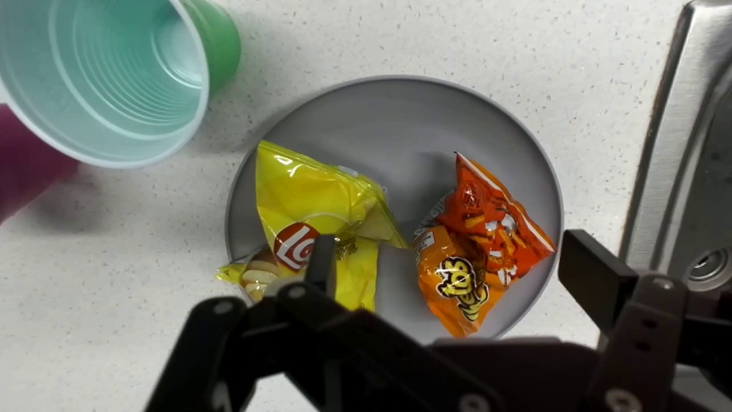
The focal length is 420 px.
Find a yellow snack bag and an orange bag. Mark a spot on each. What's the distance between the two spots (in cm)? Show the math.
Yellow snack bag: at (318, 199), depth: about 25.8 cm
Orange bag: at (478, 246), depth: about 28.0 cm
Gap across the image: about 10.9 cm
Depth gap = 28.0 - 25.8 = 2.2 cm
Distance = sqrt(gap across the image^2 + depth gap^2) = sqrt(10.9^2 + 2.2^2) = 11.1 cm
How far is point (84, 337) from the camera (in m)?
0.39
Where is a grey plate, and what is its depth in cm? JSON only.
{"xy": [385, 126], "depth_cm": 30.5}
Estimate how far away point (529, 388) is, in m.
0.08
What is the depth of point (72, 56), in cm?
21.2
